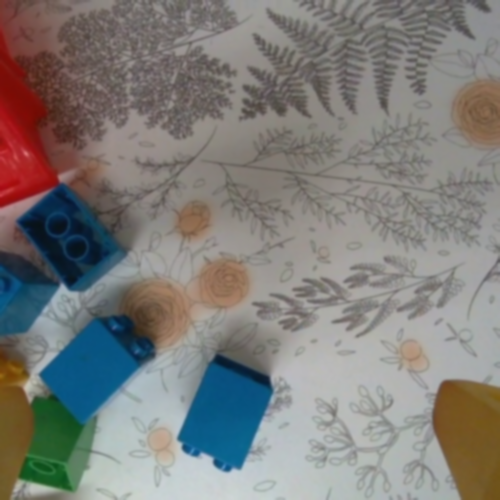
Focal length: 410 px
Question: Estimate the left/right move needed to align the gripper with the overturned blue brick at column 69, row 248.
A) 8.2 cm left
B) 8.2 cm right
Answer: A)

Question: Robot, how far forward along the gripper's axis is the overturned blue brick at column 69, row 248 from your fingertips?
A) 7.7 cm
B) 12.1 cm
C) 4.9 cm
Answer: B)

